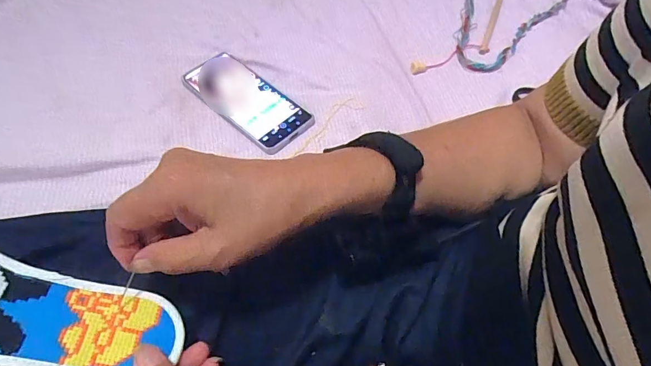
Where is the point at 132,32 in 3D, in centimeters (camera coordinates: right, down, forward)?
(-26.3, -20.4, 55.9)

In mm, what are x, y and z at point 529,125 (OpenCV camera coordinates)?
(150, -42, 317)

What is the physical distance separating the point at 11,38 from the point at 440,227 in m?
0.582

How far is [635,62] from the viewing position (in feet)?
0.752

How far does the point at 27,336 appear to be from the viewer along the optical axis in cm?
21.3

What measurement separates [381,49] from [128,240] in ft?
1.503

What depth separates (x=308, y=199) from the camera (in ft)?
0.774

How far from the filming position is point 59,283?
9.31 inches

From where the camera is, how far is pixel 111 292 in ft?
0.819

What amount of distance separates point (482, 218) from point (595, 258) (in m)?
0.145

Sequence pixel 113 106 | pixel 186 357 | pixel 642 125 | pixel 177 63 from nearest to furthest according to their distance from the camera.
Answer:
pixel 642 125 → pixel 186 357 → pixel 113 106 → pixel 177 63

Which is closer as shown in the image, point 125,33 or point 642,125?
point 642,125

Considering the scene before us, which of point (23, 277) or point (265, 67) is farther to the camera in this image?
point (265, 67)

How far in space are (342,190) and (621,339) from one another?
14.3cm

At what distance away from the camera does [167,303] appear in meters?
0.261

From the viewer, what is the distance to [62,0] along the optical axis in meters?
0.577

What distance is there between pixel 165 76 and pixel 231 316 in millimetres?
348

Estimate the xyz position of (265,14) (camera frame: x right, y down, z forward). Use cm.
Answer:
(-8.8, -24.6, 61.2)

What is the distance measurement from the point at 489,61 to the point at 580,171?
0.429 m

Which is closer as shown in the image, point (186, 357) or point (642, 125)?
point (642, 125)

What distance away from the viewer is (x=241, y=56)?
55.7 centimetres

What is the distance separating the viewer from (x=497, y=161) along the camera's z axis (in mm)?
298

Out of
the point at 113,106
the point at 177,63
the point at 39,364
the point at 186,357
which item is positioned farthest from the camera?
the point at 177,63
